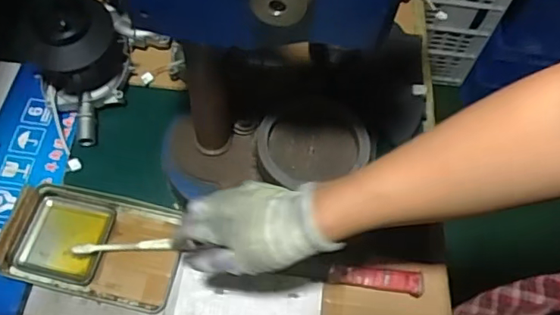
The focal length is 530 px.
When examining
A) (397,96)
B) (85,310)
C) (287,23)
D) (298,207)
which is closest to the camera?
(287,23)

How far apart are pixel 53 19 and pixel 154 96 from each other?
17.2 cm

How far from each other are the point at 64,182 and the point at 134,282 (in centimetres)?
16.4

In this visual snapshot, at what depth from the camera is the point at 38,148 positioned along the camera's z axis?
0.660 meters

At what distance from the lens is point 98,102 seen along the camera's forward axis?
0.680 meters

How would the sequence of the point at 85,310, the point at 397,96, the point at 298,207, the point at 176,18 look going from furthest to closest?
the point at 397,96
the point at 85,310
the point at 298,207
the point at 176,18

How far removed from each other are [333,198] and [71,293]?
32.9cm

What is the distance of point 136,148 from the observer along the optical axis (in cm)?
68.5

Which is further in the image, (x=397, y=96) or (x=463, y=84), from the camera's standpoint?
(x=463, y=84)

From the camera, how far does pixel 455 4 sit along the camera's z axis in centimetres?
134.7

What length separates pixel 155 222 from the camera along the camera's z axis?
0.617m

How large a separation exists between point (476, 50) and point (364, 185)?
119.2 centimetres

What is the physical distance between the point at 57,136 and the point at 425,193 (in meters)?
0.476

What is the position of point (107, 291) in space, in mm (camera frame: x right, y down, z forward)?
(-189, 147, 575)

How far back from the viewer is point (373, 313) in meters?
0.591

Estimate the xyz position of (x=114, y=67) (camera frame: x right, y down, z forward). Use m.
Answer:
(-0.217, -0.119, 0.681)

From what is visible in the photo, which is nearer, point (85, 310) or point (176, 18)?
point (176, 18)

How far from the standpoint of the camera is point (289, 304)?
591 mm

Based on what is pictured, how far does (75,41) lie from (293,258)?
0.354 metres

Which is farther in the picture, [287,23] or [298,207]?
[298,207]

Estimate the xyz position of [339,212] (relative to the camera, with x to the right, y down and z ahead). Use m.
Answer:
(0.048, 0.044, 0.429)

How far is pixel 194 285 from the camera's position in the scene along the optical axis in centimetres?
59.1

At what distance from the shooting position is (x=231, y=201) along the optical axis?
0.479 m
